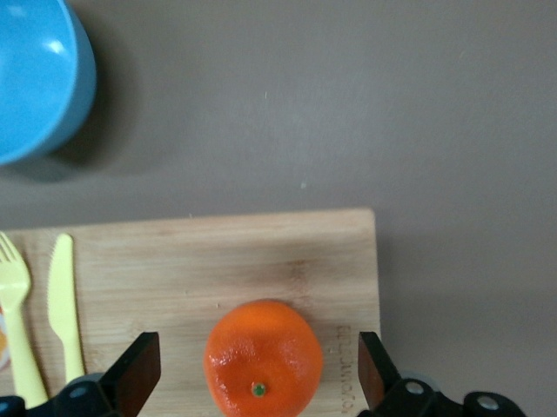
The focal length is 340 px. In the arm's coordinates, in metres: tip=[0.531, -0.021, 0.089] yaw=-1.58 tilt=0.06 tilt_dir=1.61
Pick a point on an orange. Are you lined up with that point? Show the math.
Orange: pixel (264, 356)
Going straight down, the gripper lands at: (274, 287)
Gap right in the image ≈ -0.003 m
Gap up in the image ≈ -0.025 m
Image right, in the arm's axes = (cos(yaw), sin(yaw)) = (cos(-1.58), sin(-1.58)) = (-0.009, -1.000)
Image up, in the arm's axes = (-sin(yaw), cos(yaw)) = (1.000, -0.009)
Move = gap right * image right + gap up * image up = -0.003 * (-0.009, -1.000) + (-0.025) * (1.000, -0.009) = (-0.025, 0.003) m
New position = tip + move = (0.531, -0.021) + (-0.025, 0.003) = (0.506, -0.018) m
Length of the move = sqrt((-0.025)^2 + 0.003^2) = 0.025 m
Lined up (within 0.02 m)? 0.025 >= 0.02, so no
